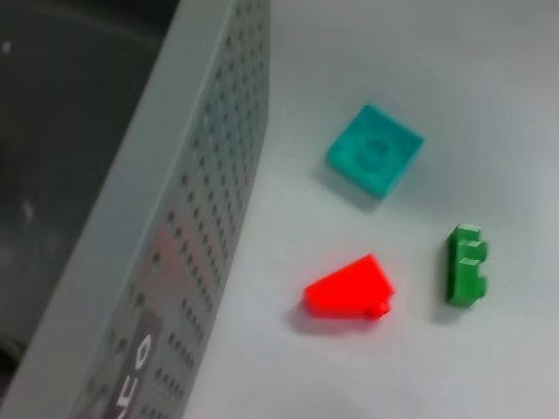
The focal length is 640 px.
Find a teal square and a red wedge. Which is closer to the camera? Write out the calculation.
Teal square: pixel (376, 153), depth ~ 28.3 cm
Red wedge: pixel (349, 289), depth ~ 25.5 cm
Depths: 25.5 < 28.3
Closer to the camera: red wedge
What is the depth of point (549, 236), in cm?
28.3
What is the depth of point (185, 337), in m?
0.207
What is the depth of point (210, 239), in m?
0.208
